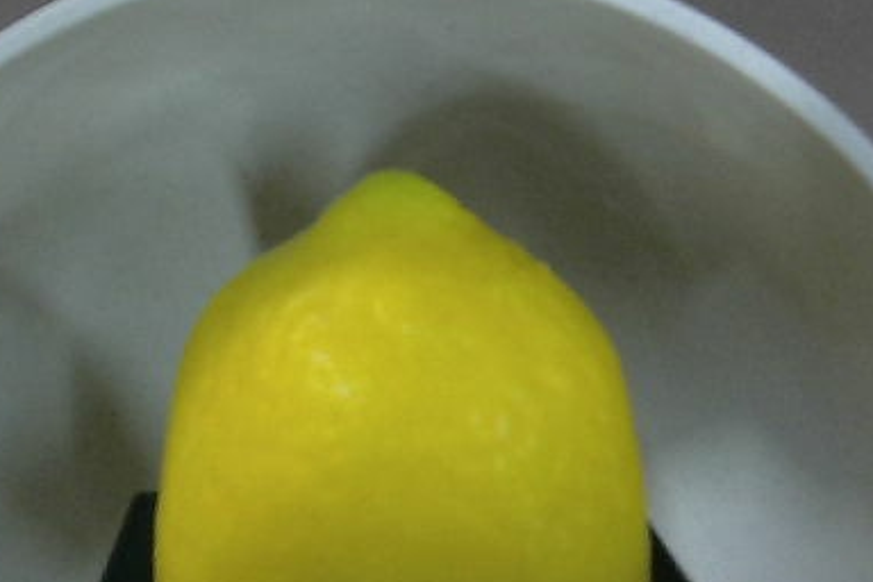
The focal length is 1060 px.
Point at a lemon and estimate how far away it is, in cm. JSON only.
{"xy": [396, 460], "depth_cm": 11.3}
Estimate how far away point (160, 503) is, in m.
0.12
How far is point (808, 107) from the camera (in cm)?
11.0
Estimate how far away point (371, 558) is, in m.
0.11
